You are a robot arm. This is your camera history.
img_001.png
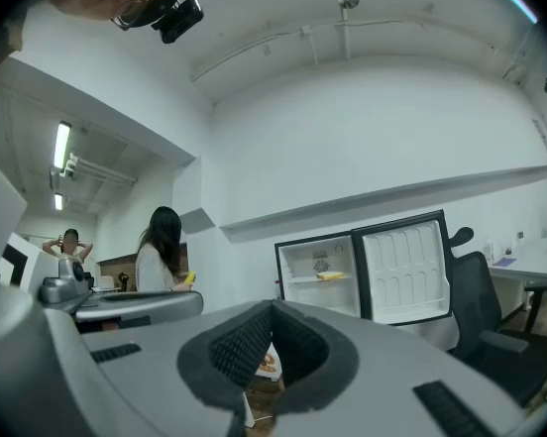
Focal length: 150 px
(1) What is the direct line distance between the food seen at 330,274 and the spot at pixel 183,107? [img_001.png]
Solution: 70.3 inches
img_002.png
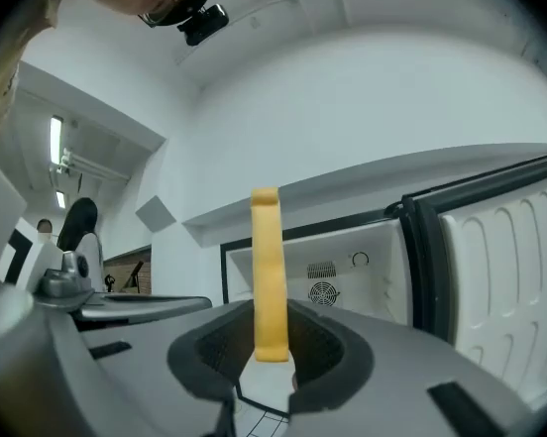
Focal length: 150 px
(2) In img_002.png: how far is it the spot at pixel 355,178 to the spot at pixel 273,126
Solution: 17.7 inches
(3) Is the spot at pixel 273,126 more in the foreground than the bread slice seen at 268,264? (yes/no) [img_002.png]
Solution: no
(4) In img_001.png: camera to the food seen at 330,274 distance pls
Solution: 26.6 inches
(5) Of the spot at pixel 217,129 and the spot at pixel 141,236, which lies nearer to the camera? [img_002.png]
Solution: the spot at pixel 217,129
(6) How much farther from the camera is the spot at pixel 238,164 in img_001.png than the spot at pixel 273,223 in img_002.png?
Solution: 43.9 inches
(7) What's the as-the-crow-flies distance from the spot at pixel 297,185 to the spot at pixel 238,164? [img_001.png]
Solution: 21.9 inches
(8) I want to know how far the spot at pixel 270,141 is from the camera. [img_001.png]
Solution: 45.7 inches
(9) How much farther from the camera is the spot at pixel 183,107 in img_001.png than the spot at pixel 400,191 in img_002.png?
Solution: 24.4 inches
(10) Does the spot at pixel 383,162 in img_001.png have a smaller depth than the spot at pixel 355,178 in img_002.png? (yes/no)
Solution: no
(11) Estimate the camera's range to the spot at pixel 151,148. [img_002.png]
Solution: 36.7 inches
